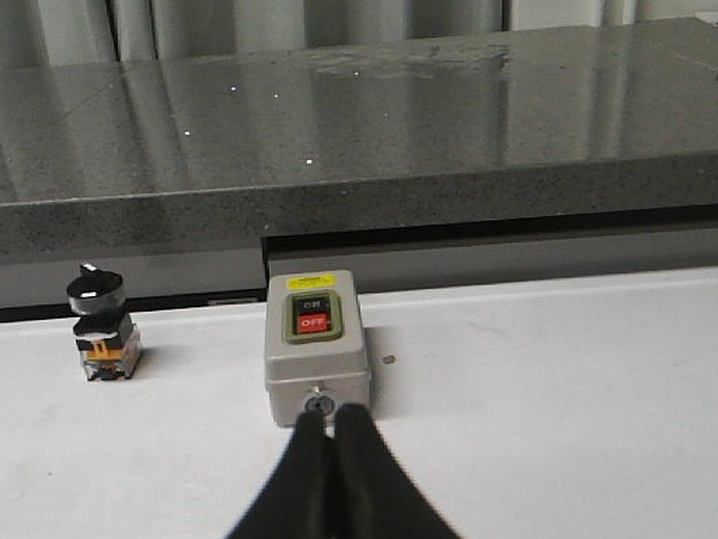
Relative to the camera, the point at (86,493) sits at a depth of 35.8 centimetres.
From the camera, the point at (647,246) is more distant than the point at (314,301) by 11.9 centimetres.
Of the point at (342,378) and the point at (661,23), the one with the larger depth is the point at (661,23).
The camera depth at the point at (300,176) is 50.0 centimetres.
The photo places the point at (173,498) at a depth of 35.2 centimetres.
